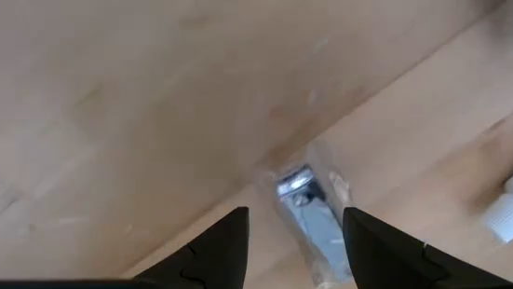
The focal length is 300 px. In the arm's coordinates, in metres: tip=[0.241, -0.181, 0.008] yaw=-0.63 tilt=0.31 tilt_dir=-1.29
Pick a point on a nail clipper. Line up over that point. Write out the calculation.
Nail clipper: pixel (315, 232)
Where the gripper would land: (285, 197)
Gap right in the image: about 0.013 m
Gap up in the image: about -0.020 m
Image right, in the arm's axes = (cos(yaw), sin(yaw)) = (cos(-0.63), sin(-0.63)) = (0.808, -0.589)
Image up, in the arm's axes = (-sin(yaw), cos(yaw)) = (0.589, 0.808)
Move = gap right * image right + gap up * image up = 0.013 * (0.808, -0.589) + (-0.020) * (0.589, 0.808) = (-0.001, -0.024) m
Target = tip + move = (0.241, -0.181) + (-0.001, -0.024) = (0.240, -0.205) m
Distance to move = sqrt((-0.001)^2 + (-0.024)^2) = 0.024 m
Already lined up (within 0.02 m)? 0.024 >= 0.02, so no
